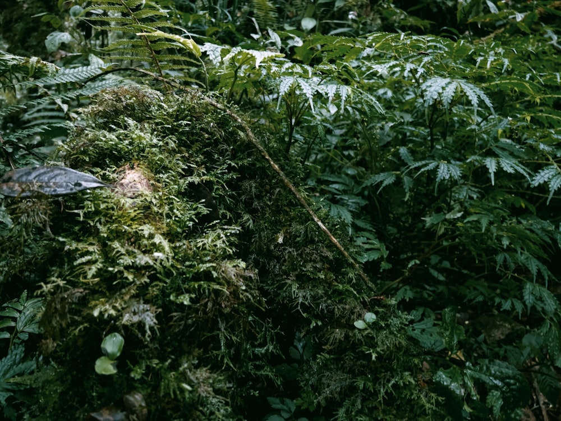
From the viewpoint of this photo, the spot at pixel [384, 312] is 543 millimeters away.
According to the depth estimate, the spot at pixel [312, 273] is 533 millimeters from the camera.
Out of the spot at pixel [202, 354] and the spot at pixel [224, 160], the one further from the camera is the spot at pixel [224, 160].
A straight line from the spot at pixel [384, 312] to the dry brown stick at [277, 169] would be 252 millimeters long.
